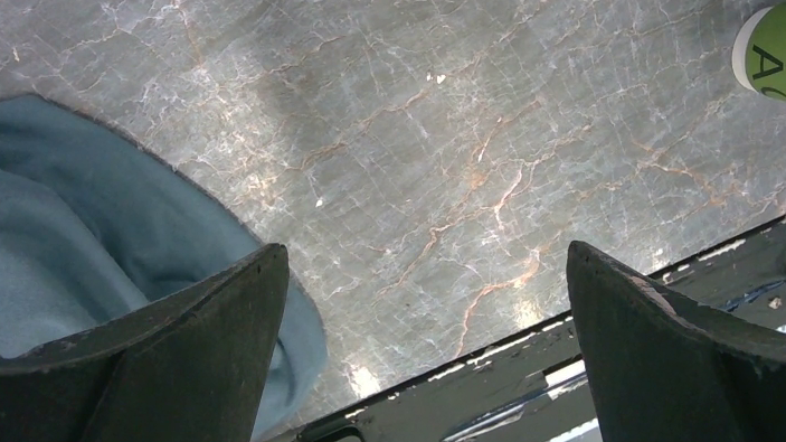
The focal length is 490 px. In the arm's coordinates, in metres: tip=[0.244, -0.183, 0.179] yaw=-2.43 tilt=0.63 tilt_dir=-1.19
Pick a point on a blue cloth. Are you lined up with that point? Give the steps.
Blue cloth: pixel (86, 232)
Going straight down, the gripper lands at: (365, 146)
Error right in the picture ≈ -0.135 m
Error up in the picture ≈ -0.018 m
Picture right, in the arm's axes = (cos(yaw), sin(yaw)) = (cos(-2.43), sin(-2.43)) = (-0.757, -0.653)
Picture up, in the arm's axes = (-sin(yaw), cos(yaw)) = (0.653, -0.757)
Move = error right × picture right + error up × picture up = -0.135 × (-0.757, -0.653) + (-0.018) × (0.653, -0.757) = (0.090, 0.102) m
Target = tip + move = (0.244, -0.183) + (0.090, 0.102) = (0.334, -0.081) m
Length of the move = √(0.090² + 0.102²) = 0.136 m
Lined up (within 0.02 m)? 0.136 ≥ 0.02, so no
